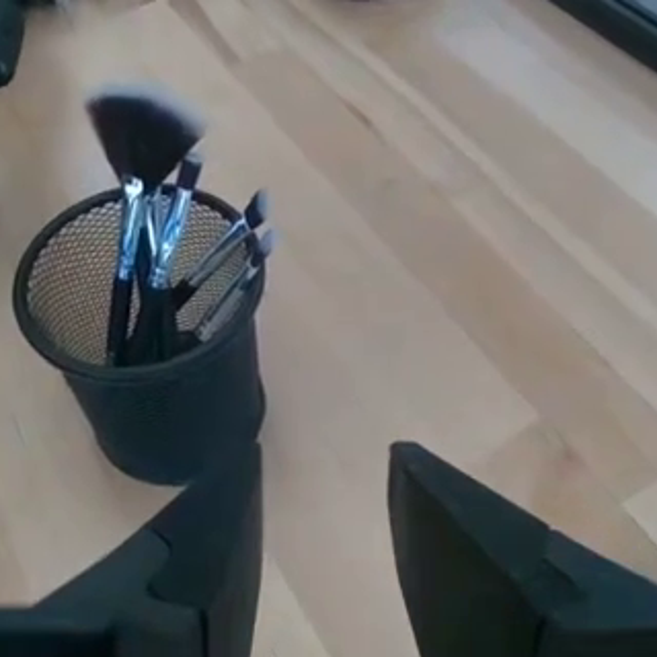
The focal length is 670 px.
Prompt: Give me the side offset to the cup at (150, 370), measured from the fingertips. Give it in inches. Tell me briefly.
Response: Estimate: 2.0 in left.

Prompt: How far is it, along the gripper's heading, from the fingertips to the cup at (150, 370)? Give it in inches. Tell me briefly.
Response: 4.4 in ahead.

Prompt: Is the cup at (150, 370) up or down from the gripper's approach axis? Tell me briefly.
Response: Move the gripper down.

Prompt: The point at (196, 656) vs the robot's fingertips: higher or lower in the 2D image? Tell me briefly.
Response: In the 2D image, the point at (196, 656) appears lower than the robot's fingertips.

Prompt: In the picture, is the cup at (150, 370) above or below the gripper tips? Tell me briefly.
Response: In the picture, the cup at (150, 370) is above the gripper tips.

